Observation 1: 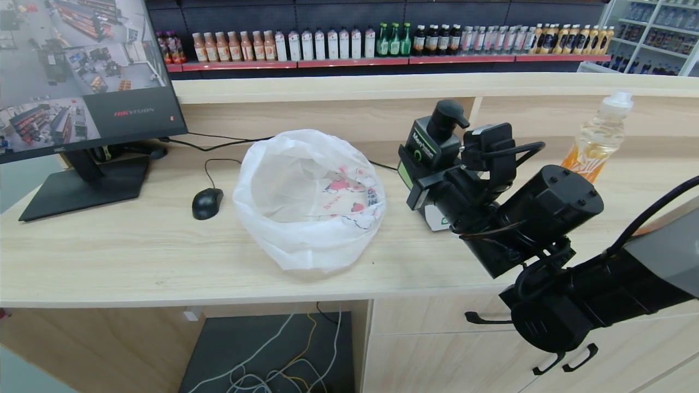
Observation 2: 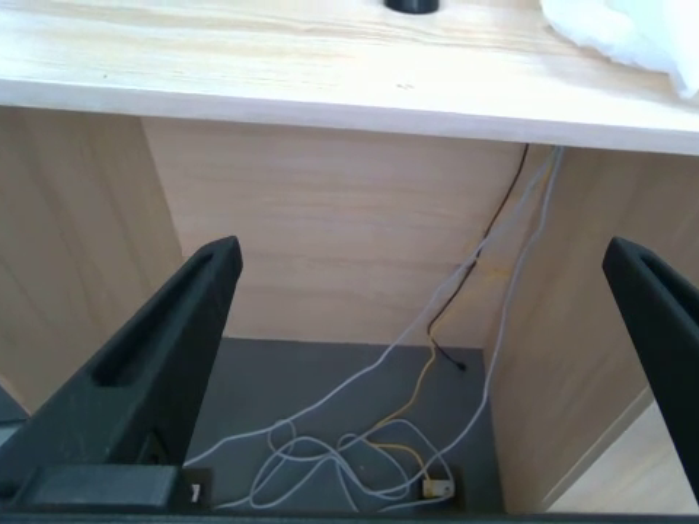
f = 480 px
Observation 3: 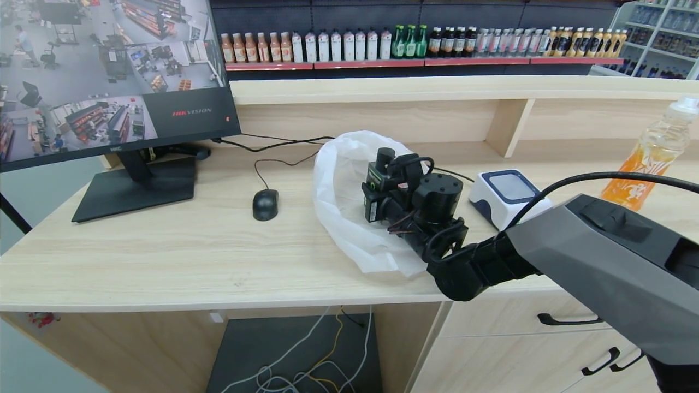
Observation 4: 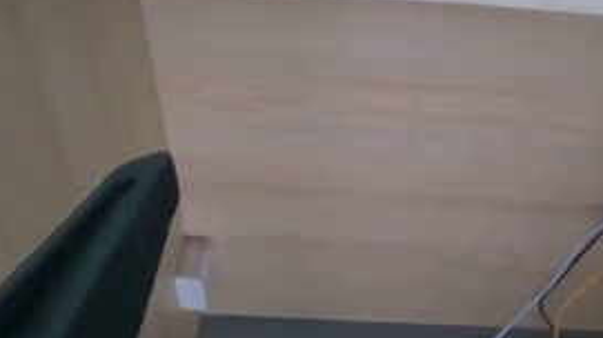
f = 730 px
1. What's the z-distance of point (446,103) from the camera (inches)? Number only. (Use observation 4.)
36.7
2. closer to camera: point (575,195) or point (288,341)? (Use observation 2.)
point (575,195)
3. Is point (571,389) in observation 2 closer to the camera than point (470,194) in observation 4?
yes
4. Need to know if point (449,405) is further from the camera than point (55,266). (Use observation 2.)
yes
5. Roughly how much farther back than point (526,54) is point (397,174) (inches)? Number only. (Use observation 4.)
6.0
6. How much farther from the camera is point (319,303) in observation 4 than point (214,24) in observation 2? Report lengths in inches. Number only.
34.2
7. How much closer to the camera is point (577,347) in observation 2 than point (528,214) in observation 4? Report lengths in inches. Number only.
12.5
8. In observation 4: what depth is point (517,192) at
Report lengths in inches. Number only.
40.4
